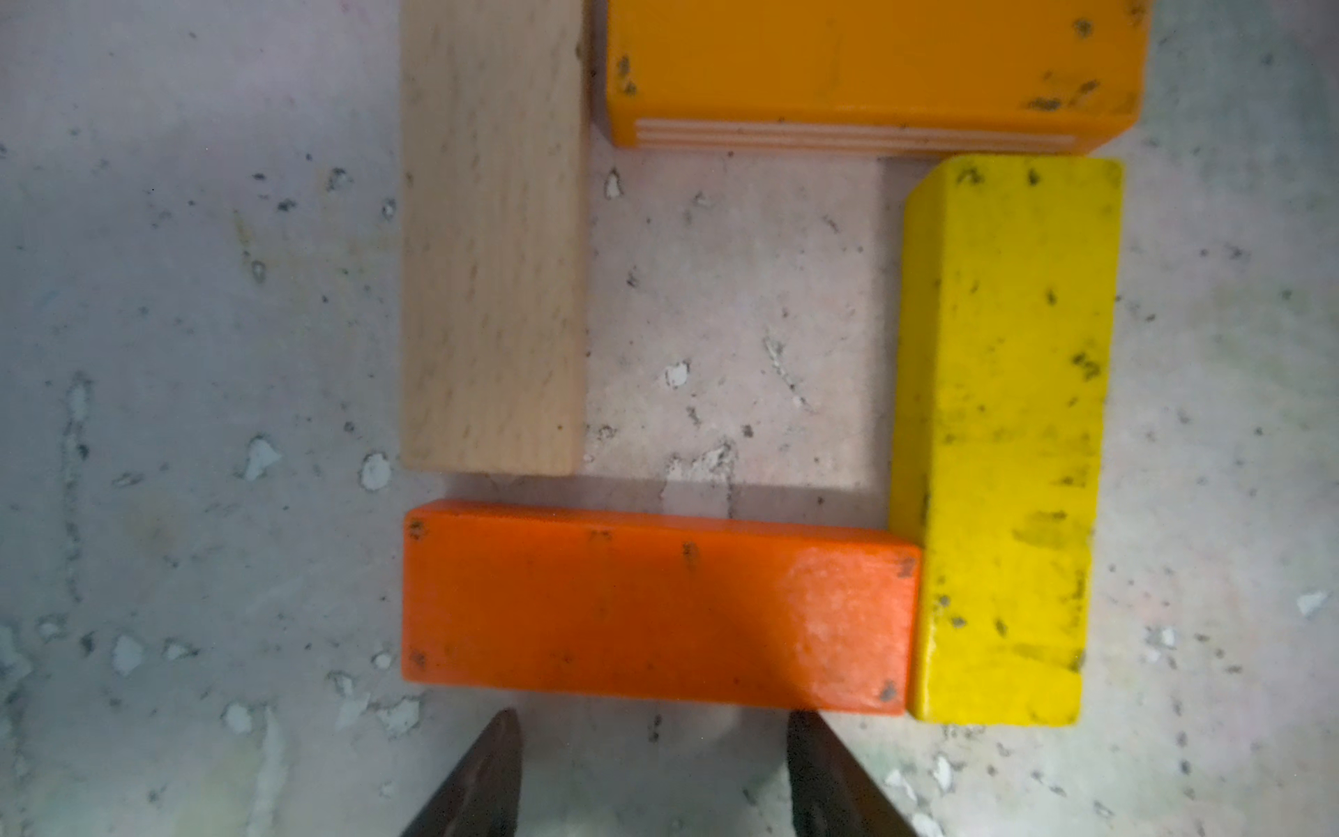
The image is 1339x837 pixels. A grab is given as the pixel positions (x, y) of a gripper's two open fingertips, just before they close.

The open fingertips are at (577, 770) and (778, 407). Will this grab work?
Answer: Yes

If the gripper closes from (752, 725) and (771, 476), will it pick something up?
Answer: Yes

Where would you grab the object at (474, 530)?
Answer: [[729, 741], [740, 455]]

